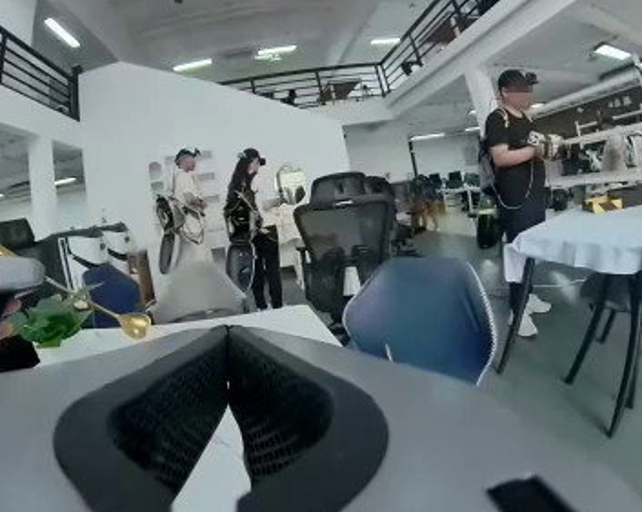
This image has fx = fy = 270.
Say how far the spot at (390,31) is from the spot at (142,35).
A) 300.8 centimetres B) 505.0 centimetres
B
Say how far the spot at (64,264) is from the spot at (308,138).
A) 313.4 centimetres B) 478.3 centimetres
A
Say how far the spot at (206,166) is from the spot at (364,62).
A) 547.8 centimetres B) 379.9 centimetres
B
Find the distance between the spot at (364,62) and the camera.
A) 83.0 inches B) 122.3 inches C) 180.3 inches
C
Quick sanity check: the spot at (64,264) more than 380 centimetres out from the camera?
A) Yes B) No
B
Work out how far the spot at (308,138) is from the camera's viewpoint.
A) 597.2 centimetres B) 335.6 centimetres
B
